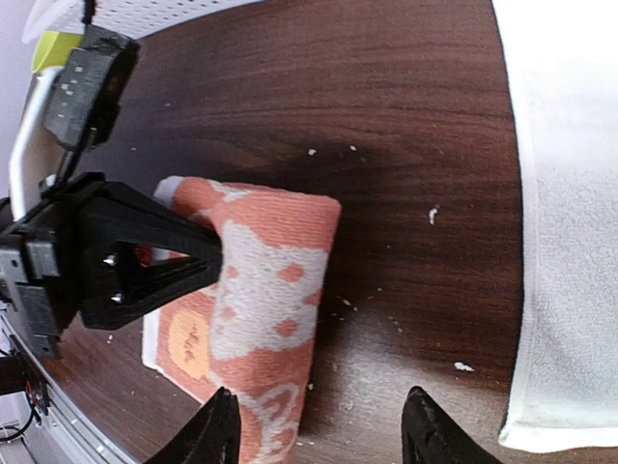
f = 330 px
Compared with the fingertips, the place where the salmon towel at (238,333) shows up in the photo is higher.
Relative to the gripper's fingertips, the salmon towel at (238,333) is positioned 3cm left, 1cm up and 2cm forward.
